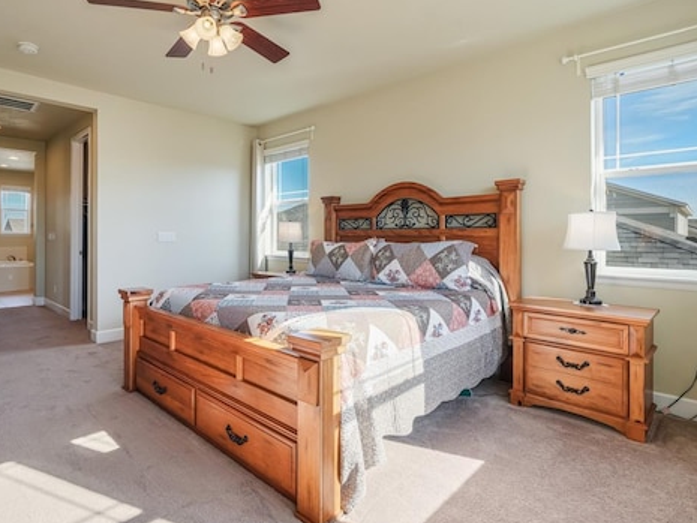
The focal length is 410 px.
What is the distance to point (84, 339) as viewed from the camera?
4.27 meters

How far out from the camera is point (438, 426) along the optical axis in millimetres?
2519

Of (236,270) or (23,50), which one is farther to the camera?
(236,270)

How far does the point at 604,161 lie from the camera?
2.97 m

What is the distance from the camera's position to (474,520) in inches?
66.8

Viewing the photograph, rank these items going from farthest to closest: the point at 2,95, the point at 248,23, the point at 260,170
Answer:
the point at 260,170 → the point at 2,95 → the point at 248,23

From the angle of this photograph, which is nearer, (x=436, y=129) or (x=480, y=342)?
(x=480, y=342)

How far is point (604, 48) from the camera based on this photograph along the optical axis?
2.85 m

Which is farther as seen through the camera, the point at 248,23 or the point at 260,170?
the point at 260,170

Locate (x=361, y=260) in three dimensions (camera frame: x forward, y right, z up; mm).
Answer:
(3469, 100, 19)

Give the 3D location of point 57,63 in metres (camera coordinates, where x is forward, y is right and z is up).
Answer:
(3.29, -2.55, 1.73)

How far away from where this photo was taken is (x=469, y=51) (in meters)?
3.30

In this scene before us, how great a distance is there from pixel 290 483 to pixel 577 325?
187cm

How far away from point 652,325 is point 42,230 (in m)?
7.77

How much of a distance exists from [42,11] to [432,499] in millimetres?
3656

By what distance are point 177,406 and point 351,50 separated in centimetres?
288

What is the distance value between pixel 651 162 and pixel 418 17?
1818 mm

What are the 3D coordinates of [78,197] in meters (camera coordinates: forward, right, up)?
(5.16, -3.64, 0.87)

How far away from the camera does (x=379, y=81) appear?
388cm

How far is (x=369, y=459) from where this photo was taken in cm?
177

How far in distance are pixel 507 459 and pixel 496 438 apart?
0.22 meters

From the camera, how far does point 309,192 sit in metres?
4.82

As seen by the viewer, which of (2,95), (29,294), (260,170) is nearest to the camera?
(2,95)
